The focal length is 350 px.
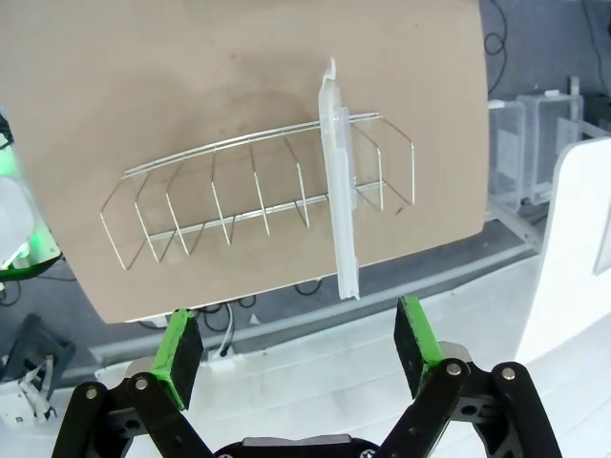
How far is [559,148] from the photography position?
1363 millimetres

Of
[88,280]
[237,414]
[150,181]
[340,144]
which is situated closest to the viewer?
[340,144]

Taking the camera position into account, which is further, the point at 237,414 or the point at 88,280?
the point at 237,414

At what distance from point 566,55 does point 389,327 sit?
163.8 cm

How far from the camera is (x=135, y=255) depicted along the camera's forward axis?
407 millimetres

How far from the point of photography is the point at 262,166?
38.4 cm

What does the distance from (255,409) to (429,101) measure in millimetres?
1390

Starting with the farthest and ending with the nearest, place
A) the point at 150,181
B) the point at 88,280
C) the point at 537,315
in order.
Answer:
the point at 537,315 > the point at 88,280 > the point at 150,181

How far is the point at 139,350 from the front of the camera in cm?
160.6

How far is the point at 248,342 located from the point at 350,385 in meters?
0.57

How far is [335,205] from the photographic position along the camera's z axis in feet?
0.81

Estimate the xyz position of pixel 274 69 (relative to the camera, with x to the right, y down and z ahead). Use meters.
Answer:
(-0.033, -0.175, 0.335)

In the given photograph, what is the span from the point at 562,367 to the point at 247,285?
56.44 inches

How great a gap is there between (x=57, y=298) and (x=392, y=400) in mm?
1624

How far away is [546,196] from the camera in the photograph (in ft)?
4.76

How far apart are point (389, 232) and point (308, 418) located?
111.9 cm

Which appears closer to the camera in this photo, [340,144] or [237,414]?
[340,144]

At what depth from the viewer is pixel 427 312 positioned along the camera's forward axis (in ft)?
5.25

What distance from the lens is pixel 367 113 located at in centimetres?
37.4

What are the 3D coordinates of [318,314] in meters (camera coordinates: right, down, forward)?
(0.061, 0.386, 1.690)

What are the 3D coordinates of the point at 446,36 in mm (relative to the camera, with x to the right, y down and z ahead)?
(166, -236, 339)

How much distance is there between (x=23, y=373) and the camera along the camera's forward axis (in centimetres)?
123.1

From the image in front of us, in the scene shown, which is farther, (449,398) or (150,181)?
(150,181)
